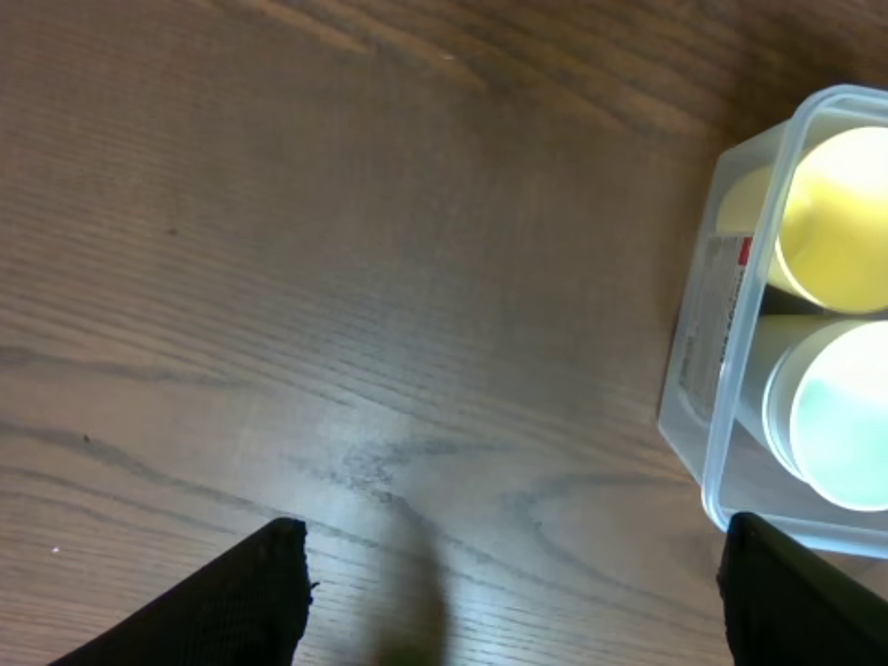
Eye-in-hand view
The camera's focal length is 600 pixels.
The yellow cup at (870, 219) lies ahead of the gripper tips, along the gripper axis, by 21 cm.
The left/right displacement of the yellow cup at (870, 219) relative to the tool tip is 17 cm to the right.
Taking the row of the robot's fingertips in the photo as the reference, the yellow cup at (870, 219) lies above it.
